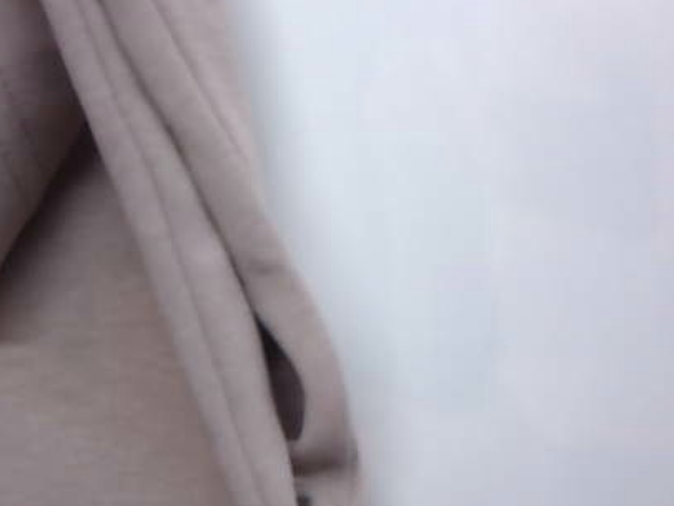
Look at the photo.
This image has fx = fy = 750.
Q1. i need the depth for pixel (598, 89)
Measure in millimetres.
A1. 139 mm

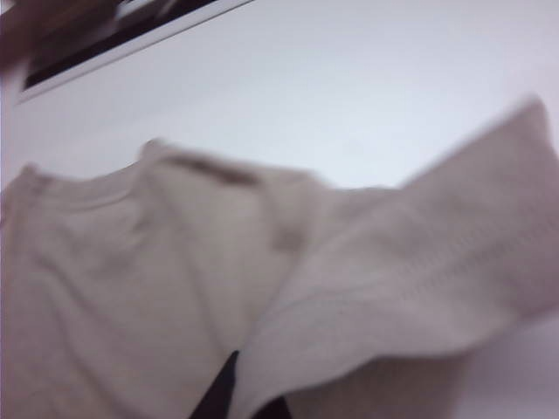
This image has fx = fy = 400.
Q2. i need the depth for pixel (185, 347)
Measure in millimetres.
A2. 250 mm

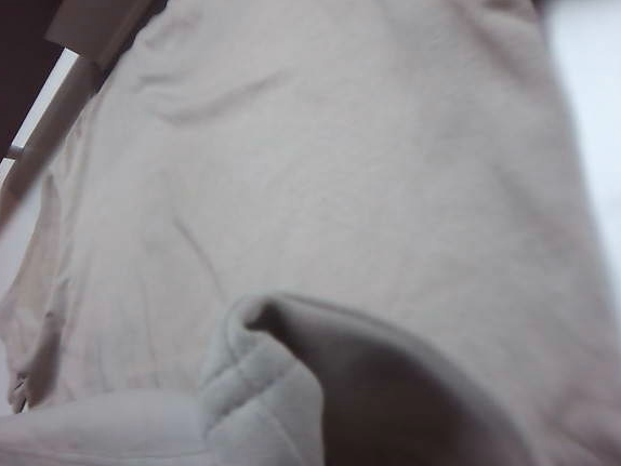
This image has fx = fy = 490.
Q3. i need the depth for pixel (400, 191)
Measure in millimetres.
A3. 203 mm

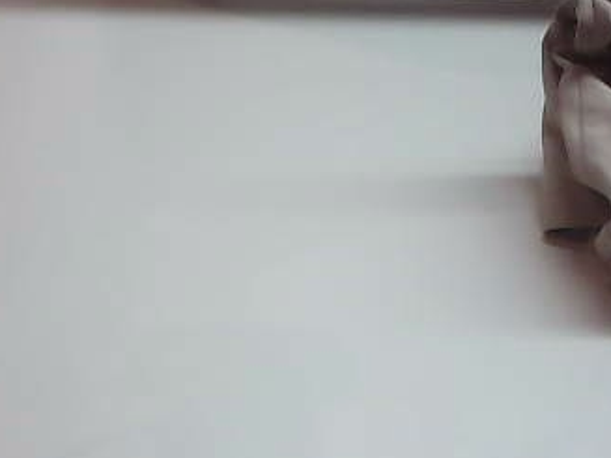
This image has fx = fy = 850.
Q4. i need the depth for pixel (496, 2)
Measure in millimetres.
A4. 722 mm

